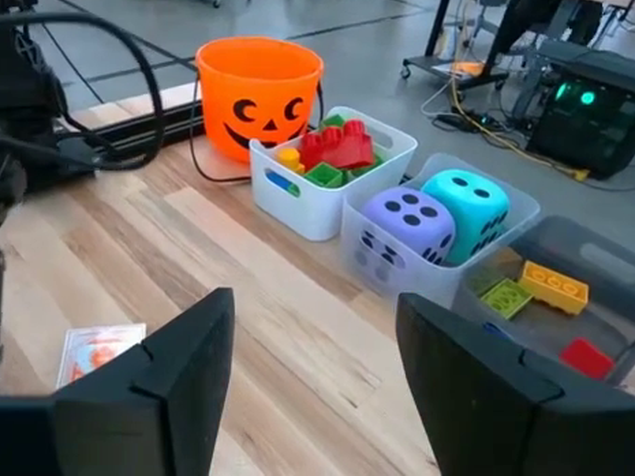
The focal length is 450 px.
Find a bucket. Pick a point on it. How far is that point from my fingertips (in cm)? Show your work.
Where the fingertips would meet: at (318, 307), depth ≈ 10.9 cm
Bucket: at (266, 119), depth ≈ 58.3 cm
Forward = object depth − fingertip depth = 58.3 − 10.9 = 47.4 cm
Right of the fingertips ≈ -2.2 cm
Down from the fingertips ≈ -16.7 cm
Distance = √(forward² + right² + down²) = √(47.4² + (-2.2)² + (-16.7)²) = 50.3 cm
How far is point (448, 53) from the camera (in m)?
3.54
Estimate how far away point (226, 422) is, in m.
0.35
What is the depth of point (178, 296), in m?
0.45
